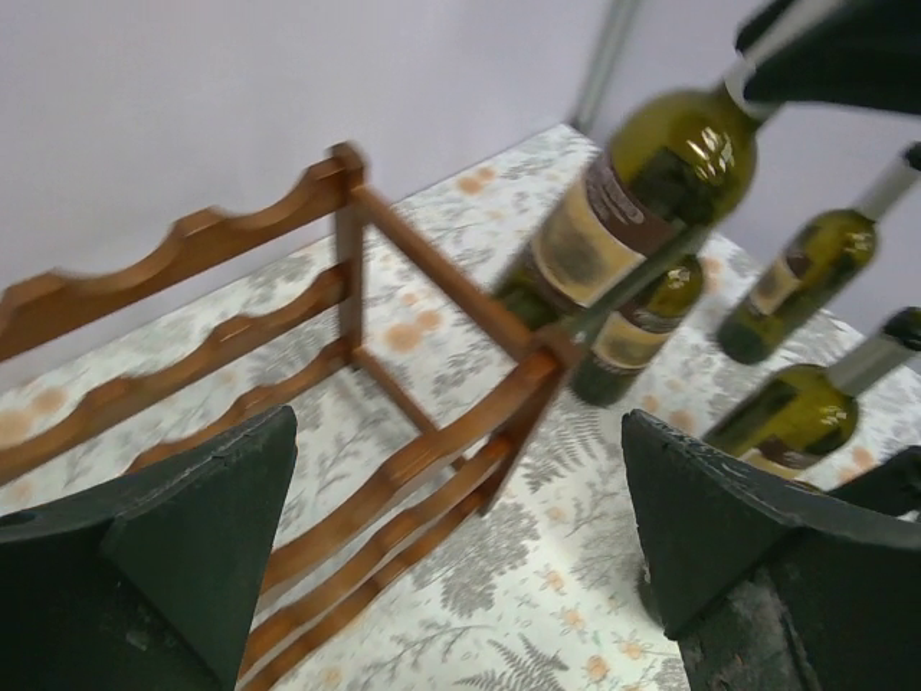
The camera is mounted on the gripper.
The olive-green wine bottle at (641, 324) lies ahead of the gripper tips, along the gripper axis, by 263 mm.
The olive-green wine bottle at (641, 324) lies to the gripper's right.
